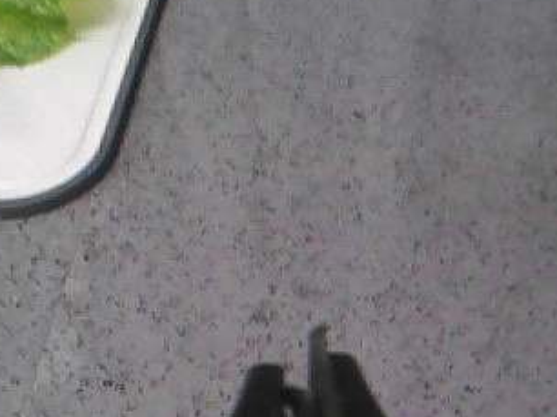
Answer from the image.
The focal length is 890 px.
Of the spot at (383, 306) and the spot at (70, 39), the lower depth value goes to the spot at (383, 306).
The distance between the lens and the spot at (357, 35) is 19.5 in.
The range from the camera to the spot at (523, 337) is 13.9 in.
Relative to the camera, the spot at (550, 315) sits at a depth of 14.2 in.
